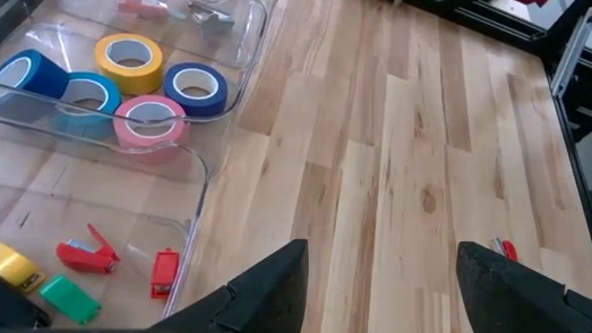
Prompt: Q: how far are the fingertips from the yellow roll seen at (119, 48), in inches?
Response: about 15.9 inches

Prompt: Compute the distance along the gripper's forward axis from the finger tips to the tape seen at (189, 74). Measure in inches.
Response: about 12.2 inches

Prompt: For the fingers to point straight at the tape seen at (189, 74), how much horizontal and vertical travel is needed, in inches?
Response: 7.2 inches to the left / 1.9 inches up

